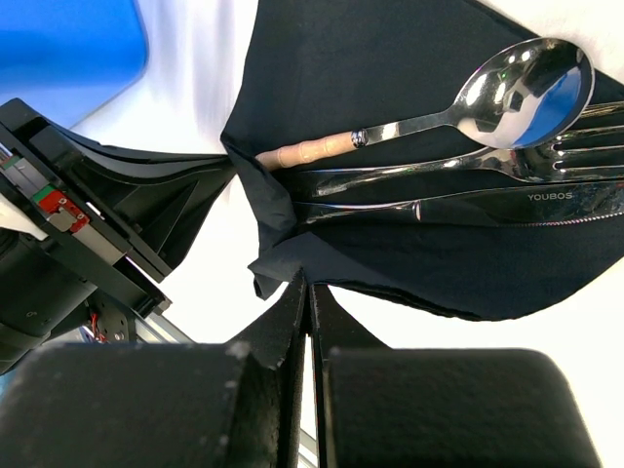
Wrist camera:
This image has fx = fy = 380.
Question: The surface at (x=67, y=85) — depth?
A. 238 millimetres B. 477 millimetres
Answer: A. 238 millimetres

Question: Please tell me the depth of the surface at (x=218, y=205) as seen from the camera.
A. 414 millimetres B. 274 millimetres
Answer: B. 274 millimetres

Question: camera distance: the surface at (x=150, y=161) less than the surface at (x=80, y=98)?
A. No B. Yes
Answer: B. Yes

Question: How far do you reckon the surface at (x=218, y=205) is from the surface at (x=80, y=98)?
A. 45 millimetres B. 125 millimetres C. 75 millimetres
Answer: B. 125 millimetres

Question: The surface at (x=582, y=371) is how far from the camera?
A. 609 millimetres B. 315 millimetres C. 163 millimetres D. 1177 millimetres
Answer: C. 163 millimetres

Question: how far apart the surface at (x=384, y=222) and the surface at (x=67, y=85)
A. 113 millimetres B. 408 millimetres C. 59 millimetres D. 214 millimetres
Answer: D. 214 millimetres

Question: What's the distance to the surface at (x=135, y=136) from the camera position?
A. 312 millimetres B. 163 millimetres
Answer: A. 312 millimetres

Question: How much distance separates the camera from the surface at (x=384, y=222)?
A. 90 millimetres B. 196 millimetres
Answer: B. 196 millimetres

